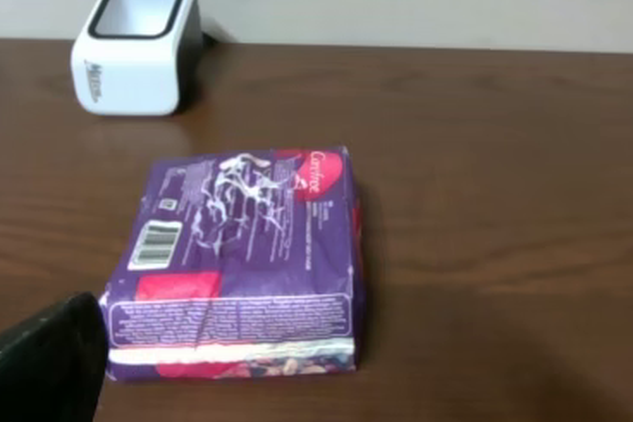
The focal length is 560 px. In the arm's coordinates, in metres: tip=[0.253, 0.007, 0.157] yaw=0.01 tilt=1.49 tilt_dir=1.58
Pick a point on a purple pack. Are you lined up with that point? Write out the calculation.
Purple pack: at (233, 298)
Spot straight below the gripper: below the picture
Gap right in the picture ≈ -0.062 m
Gap up in the picture ≈ 0.111 m
Picture right, in the arm's axes = (cos(yaw), sin(yaw)) = (cos(0.01), sin(0.01)) = (1.000, 0.010)
Picture up, in the arm's axes = (-sin(yaw), cos(yaw)) = (-0.010, 1.000)
Move = gap right * picture right + gap up * picture up = -0.062 * (1.000, 0.010) + 0.111 * (-0.010, 1.000) = (-0.063, 0.110) m
Target = tip + move = (0.253, 0.007) + (-0.063, 0.110) = (0.190, 0.117) m
Length of the move = sqrt((-0.063)^2 + 0.110^2) = 0.127 m
Lined up (within 0.02 m)? 0.127 >= 0.02, so no
